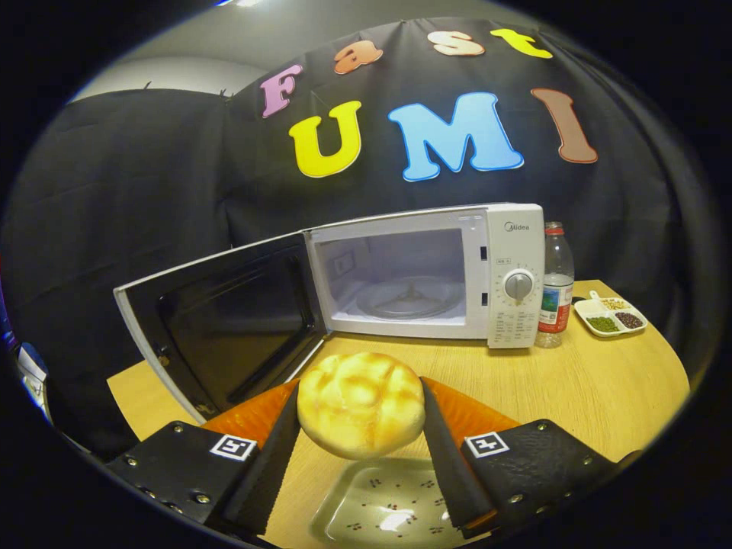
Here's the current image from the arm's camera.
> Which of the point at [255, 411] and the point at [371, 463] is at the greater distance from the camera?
point at [371, 463]
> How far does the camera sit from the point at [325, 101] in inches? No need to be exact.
28
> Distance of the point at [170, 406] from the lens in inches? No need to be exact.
11
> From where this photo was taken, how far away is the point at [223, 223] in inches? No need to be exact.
39
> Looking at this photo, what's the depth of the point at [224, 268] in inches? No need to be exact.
10
